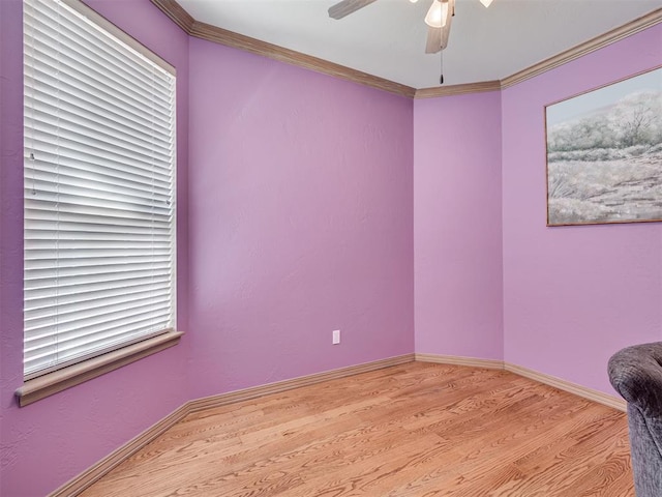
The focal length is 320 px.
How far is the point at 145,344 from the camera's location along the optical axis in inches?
67.9

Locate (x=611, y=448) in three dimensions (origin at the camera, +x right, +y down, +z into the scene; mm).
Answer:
(1524, 1086, 1716)

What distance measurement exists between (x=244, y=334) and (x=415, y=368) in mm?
1587

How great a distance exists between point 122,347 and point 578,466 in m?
2.40

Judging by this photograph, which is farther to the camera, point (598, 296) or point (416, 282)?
point (416, 282)

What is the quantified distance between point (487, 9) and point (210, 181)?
205 centimetres

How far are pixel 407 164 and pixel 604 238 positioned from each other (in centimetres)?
160

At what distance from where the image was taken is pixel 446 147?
2.95 m

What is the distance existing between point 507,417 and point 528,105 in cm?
242

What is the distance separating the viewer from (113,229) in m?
1.62

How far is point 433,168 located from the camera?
9.79 feet

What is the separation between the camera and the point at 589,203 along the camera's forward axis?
89.1 inches

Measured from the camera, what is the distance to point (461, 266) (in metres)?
2.91

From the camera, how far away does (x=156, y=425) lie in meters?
1.82

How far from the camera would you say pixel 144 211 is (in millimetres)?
1803

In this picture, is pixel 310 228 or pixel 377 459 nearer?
pixel 377 459

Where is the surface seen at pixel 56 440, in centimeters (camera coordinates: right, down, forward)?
(-115, 80, 132)

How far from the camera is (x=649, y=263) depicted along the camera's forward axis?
79.0 inches

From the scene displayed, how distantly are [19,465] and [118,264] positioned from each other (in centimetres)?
87

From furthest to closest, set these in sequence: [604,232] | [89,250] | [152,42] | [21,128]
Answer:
[604,232]
[152,42]
[89,250]
[21,128]

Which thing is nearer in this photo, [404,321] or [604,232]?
[604,232]

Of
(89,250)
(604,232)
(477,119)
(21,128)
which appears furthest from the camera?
(477,119)

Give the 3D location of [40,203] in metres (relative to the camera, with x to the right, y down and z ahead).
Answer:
(-1.18, -0.18, 1.28)
